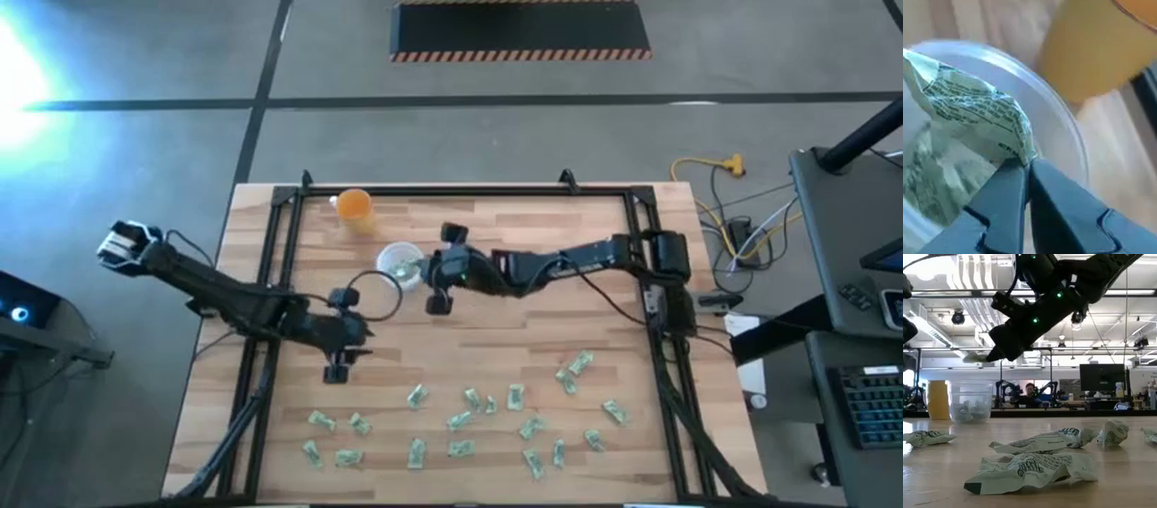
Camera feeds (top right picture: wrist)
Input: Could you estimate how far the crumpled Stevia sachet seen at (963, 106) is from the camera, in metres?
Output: 0.115 metres
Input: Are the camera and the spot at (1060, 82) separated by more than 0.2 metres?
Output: yes
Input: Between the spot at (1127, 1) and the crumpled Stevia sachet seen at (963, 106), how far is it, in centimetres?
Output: 25.2 centimetres
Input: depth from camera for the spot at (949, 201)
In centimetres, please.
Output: 19.8 centimetres
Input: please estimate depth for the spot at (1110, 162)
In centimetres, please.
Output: 33.3 centimetres
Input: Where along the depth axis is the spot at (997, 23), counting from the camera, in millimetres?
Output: 357 millimetres
